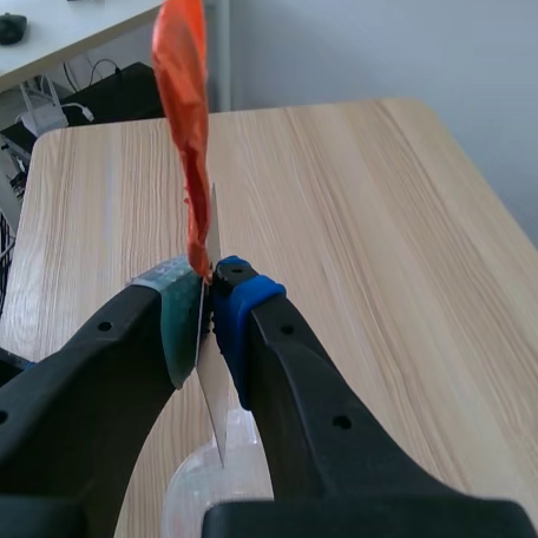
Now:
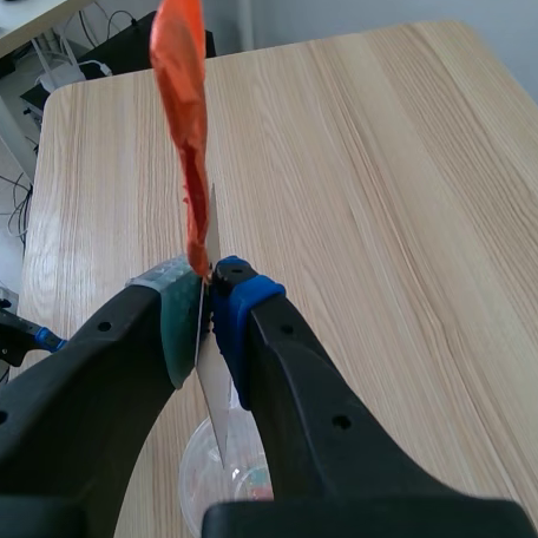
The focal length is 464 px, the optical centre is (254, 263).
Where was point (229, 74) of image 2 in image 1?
[213, 132]
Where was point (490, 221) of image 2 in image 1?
[445, 281]
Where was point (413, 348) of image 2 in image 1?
[376, 396]
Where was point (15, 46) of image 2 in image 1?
[5, 88]
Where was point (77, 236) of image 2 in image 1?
[60, 276]
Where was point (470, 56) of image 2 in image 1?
[429, 132]
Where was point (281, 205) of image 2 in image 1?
[258, 257]
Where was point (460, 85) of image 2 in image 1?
[420, 158]
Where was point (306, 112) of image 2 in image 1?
[283, 172]
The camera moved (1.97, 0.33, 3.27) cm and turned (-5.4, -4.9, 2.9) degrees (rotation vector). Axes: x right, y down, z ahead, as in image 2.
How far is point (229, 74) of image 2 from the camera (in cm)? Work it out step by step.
Same point in image 1: (213, 132)
Lens distortion: small
Corrected for the turn = (213, 132) rotated by (5.4, 4.9, -2.9) degrees = (244, 85)
Parallax in x = 244 - 229 = 15 px
Pixels from centre = 244 - 254 = -10 px
Depth = (focal length * move right - pixels from centre * move ahead) / parallax = (464 * 1.97 - (-10) * 3.27) / 15 = (914.08 - (-32.7)) / 15 = 946.78 / 15 = 63.1 cm
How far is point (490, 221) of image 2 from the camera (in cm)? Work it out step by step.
Same point in image 1: (445, 281)
Lens distortion: small
Corrected for the turn = (445, 281) rotated by (5.4, 4.9, -2.9) degrees = (493, 226)
Parallax in y = 226 - 221 = 5 px, too small to triangulate
Depth by eye: about 46.4 cm
